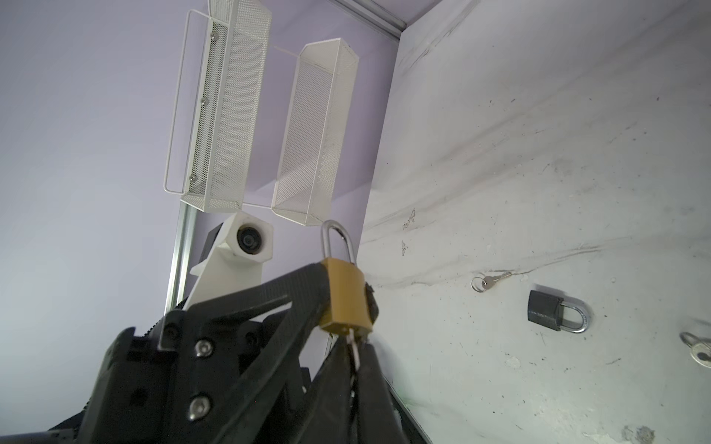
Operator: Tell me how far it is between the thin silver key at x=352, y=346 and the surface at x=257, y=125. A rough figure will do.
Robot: The distance from the thin silver key at x=352, y=346 to the surface at x=257, y=125 is 54 cm.
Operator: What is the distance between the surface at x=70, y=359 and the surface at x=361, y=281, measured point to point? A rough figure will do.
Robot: In the real scene, the surface at x=70, y=359 and the surface at x=361, y=281 are separated by 69 cm, point to point.
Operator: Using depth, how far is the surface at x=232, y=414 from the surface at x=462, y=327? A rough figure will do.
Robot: Straight-line distance, the surface at x=232, y=414 to the surface at x=462, y=327: 35 cm.
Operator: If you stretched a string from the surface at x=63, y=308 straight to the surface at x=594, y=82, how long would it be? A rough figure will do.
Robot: The distance from the surface at x=63, y=308 to the surface at x=594, y=82 is 86 cm.
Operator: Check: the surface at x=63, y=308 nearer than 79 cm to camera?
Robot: yes
